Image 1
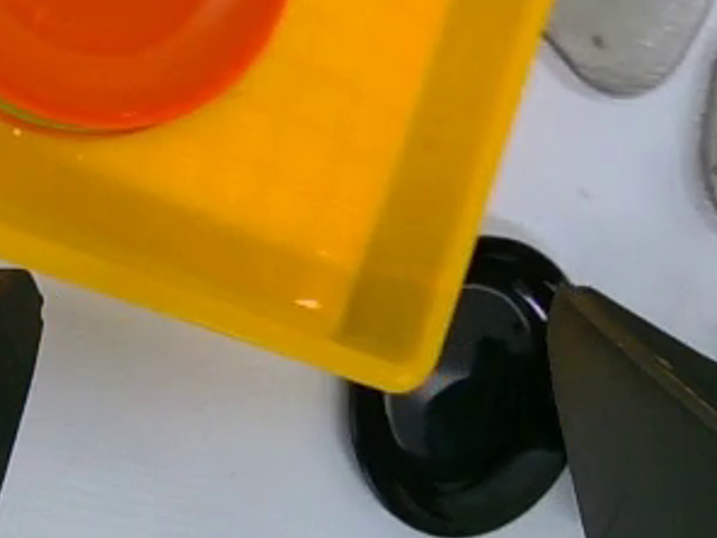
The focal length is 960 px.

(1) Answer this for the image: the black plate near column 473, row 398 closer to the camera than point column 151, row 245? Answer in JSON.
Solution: {"value": false}
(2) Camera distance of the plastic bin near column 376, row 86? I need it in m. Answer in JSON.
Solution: {"value_m": 0.45}
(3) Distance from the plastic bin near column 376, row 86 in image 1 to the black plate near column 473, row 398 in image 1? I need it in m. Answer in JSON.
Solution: {"value_m": 0.17}
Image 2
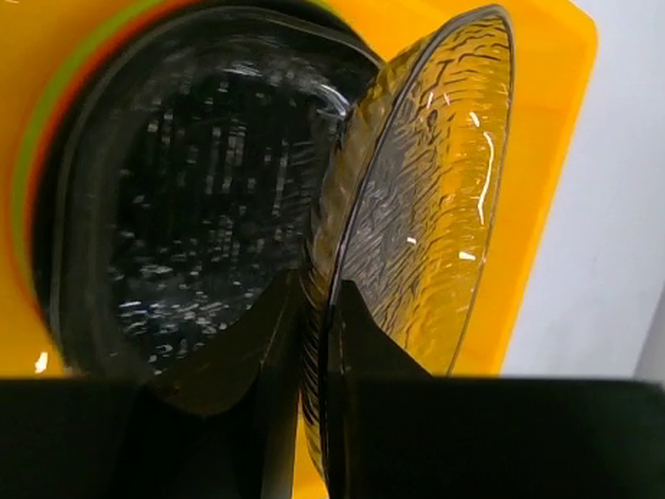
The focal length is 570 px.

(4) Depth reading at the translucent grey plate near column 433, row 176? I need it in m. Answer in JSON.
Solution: {"value_m": 0.19}
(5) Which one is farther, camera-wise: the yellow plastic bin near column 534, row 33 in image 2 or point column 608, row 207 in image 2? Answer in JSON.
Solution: {"value": "point column 608, row 207 in image 2"}
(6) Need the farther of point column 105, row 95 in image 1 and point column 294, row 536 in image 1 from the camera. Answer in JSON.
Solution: {"value": "point column 294, row 536 in image 1"}
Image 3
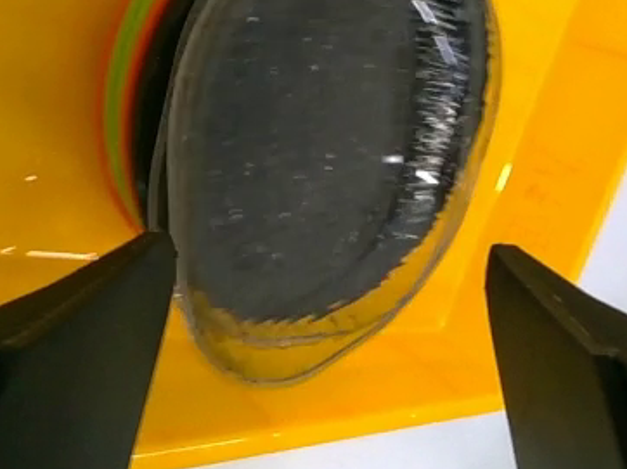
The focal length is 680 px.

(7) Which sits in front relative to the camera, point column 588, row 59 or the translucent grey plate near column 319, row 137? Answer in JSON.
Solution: {"value": "translucent grey plate near column 319, row 137"}
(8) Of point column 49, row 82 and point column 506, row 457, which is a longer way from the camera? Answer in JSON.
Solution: {"value": "point column 506, row 457"}
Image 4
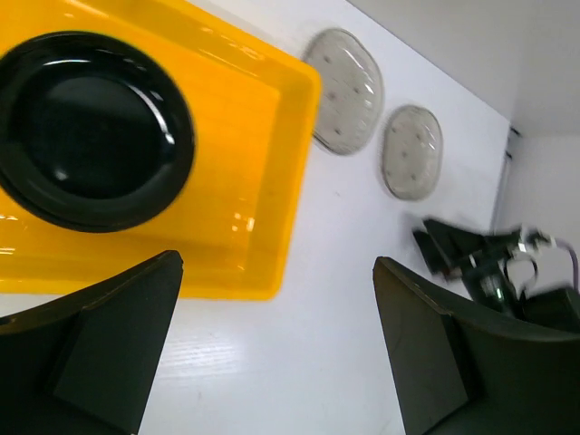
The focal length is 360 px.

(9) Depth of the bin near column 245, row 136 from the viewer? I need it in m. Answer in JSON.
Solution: {"value_m": 0.40}
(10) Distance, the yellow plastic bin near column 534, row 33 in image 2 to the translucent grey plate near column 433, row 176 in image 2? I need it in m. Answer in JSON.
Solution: {"value_m": 0.16}
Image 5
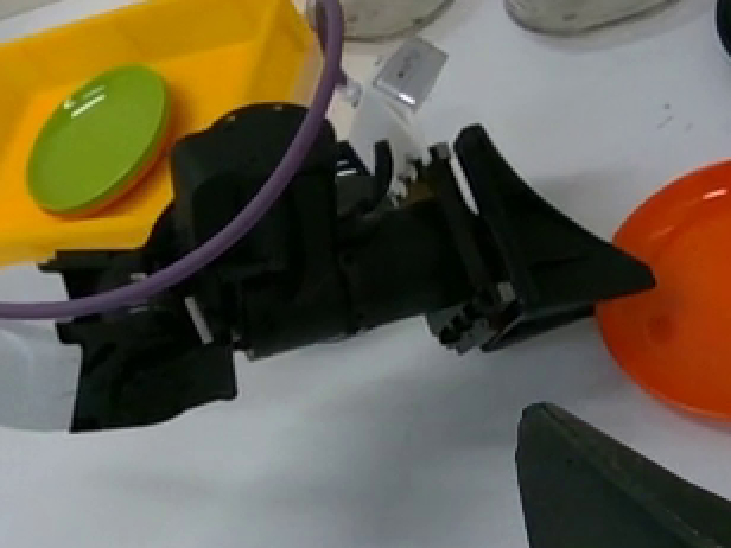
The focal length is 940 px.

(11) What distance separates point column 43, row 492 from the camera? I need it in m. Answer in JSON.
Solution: {"value_m": 0.63}
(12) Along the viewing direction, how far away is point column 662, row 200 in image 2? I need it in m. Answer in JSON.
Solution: {"value_m": 0.66}
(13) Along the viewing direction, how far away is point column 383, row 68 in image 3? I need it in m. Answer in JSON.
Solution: {"value_m": 0.23}
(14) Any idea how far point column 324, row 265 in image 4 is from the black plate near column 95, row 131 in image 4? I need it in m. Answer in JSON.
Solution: {"value_m": 0.32}
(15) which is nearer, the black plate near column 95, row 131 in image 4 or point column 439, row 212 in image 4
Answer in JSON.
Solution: {"value": "black plate near column 95, row 131 in image 4"}
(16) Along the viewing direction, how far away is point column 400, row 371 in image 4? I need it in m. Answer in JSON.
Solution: {"value_m": 0.11}
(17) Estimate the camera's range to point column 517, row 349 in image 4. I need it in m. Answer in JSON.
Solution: {"value_m": 0.05}
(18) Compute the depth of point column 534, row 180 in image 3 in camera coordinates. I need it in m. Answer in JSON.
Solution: {"value_m": 0.37}
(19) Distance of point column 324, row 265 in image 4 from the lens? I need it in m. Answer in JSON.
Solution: {"value_m": 0.50}
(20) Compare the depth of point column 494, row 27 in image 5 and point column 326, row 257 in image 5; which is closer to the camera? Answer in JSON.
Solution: {"value": "point column 326, row 257 in image 5"}
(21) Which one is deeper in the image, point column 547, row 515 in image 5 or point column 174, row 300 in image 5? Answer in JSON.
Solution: {"value": "point column 174, row 300 in image 5"}
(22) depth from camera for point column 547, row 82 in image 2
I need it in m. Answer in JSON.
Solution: {"value_m": 0.31}
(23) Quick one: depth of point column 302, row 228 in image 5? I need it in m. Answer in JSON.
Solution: {"value_m": 0.40}
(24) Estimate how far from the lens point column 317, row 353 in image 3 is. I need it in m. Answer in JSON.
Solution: {"value_m": 0.26}
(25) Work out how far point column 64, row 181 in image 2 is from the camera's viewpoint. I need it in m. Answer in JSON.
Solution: {"value_m": 0.15}
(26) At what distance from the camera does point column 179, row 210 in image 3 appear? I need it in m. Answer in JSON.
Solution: {"value_m": 0.20}
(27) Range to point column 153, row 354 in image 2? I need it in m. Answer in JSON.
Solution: {"value_m": 0.18}
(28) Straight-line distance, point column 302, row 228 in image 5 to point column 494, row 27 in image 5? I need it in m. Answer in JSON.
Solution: {"value_m": 0.34}
